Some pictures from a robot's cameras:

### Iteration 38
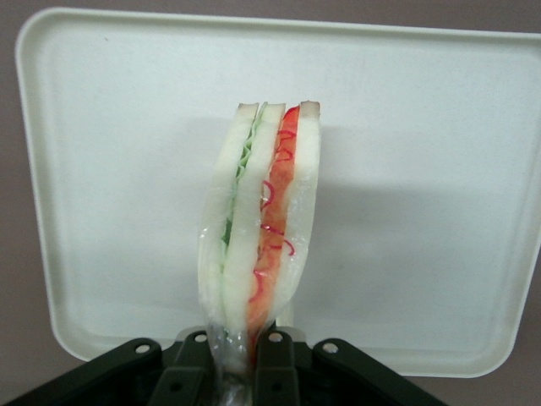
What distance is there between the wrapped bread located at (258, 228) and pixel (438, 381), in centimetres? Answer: around 26.4 centimetres
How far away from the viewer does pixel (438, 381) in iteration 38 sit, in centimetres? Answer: around 28.8 centimetres
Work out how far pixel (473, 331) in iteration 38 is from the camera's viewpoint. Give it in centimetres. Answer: around 27.5 centimetres

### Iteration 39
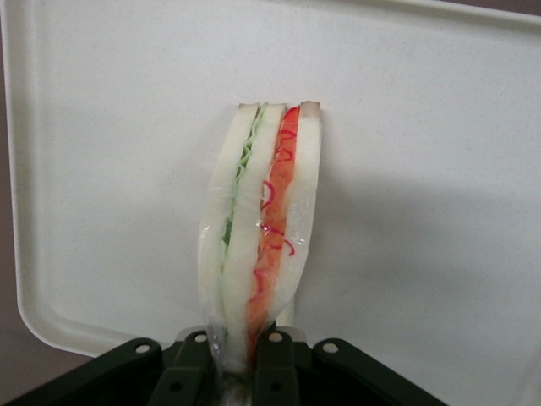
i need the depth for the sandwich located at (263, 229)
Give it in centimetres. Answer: around 13.1 centimetres
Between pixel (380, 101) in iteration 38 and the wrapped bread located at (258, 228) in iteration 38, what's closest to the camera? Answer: the wrapped bread located at (258, 228) in iteration 38
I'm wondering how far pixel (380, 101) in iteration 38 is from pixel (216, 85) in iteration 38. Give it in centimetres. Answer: around 11.6 centimetres
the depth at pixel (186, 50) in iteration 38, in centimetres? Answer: around 22.4 centimetres
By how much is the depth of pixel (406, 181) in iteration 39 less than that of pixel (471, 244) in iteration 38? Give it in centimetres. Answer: 6.0 centimetres
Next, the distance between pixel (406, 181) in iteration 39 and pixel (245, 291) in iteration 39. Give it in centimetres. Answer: around 12.6 centimetres
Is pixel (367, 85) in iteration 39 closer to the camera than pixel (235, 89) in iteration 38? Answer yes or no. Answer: yes
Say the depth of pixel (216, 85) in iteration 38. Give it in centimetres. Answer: around 22.9 centimetres
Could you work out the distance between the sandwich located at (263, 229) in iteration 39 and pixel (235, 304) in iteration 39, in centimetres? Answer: around 3.1 centimetres
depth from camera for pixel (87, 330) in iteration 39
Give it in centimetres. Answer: around 25.5 centimetres
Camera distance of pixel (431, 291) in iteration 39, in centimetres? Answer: around 21.2 centimetres
